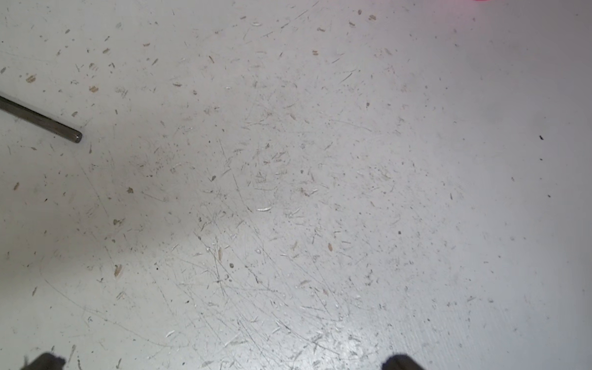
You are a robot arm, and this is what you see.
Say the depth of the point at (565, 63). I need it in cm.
It's about 44.7 cm away.
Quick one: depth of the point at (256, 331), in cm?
I'd estimate 25.1 cm.
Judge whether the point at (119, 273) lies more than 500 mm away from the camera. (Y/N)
N.
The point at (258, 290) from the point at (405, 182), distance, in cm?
I'd say 16.6 cm.
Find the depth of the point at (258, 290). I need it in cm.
About 25.6 cm from the camera.
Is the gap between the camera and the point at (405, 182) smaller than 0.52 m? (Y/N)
Y.
